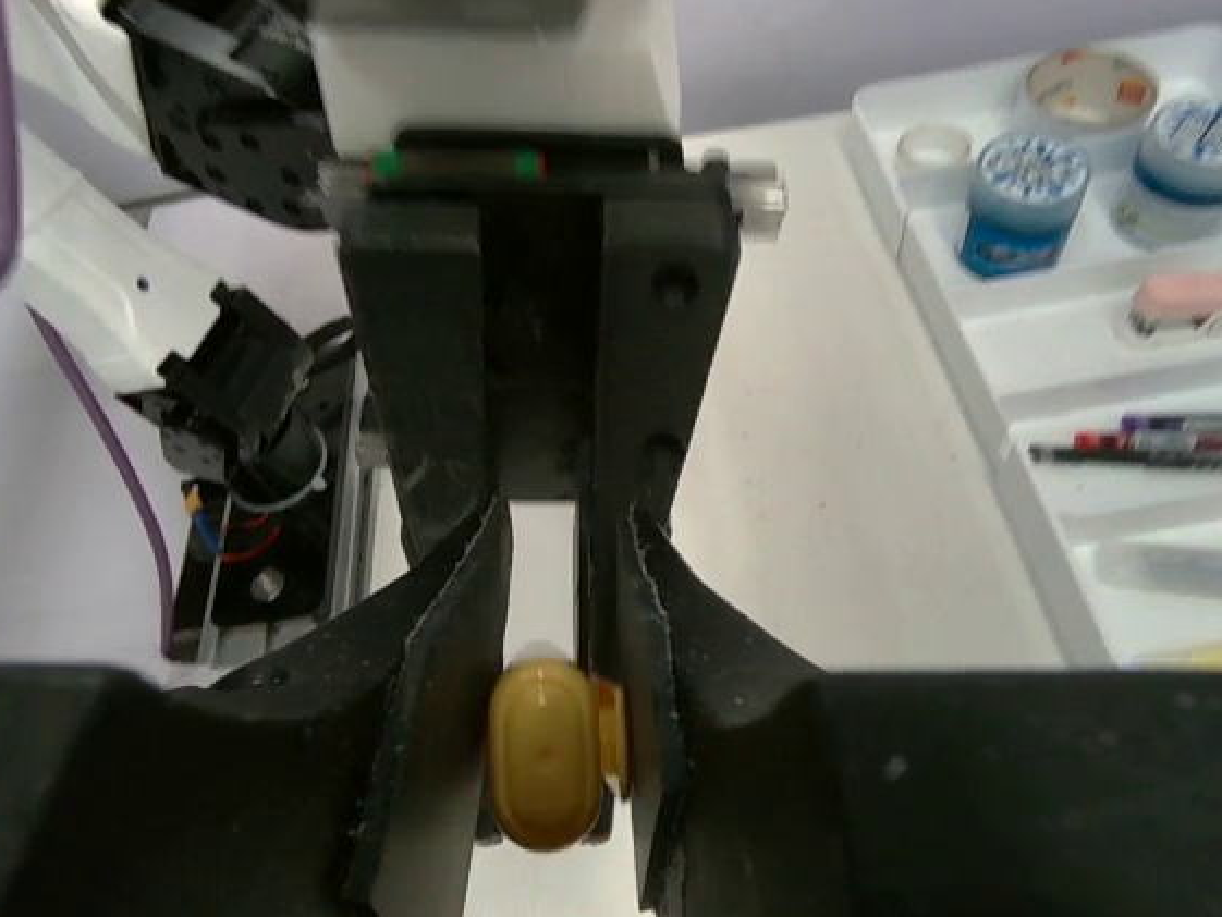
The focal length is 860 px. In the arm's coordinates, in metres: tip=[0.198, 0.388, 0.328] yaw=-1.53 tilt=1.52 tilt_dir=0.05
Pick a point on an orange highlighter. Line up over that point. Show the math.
Orange highlighter: pixel (1129, 565)
Where the gripper would land: (576, 559)
Gap right in the image ≈ 0.239 m
Gap up in the image ≈ 0.125 m
Image right, in the arm's axes = (cos(yaw), sin(yaw)) = (cos(-1.53), sin(-1.53)) = (0.041, -0.999)
Image up, in the arm's axes = (-sin(yaw), cos(yaw)) = (0.999, 0.041)
Move = gap right × image right + gap up × image up = 0.239 × (0.041, -0.999) + 0.125 × (0.999, 0.041) = (0.135, -0.234) m
New position = tip + move = (0.198, 0.388) + (0.135, -0.234) = (0.333, 0.154) m
Distance to move = √(0.135² + (-0.234)²) = 0.270 m
Lined up before the move (within 0.02 m)? 0.270 ≥ 0.02, so no
